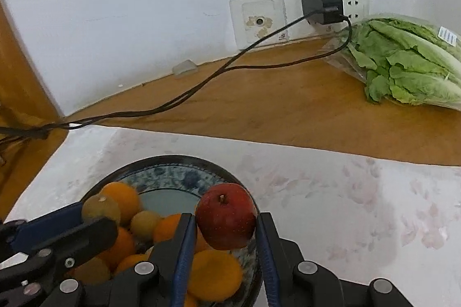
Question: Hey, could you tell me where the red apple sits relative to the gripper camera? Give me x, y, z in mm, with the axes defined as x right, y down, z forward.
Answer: -1, 24, 111

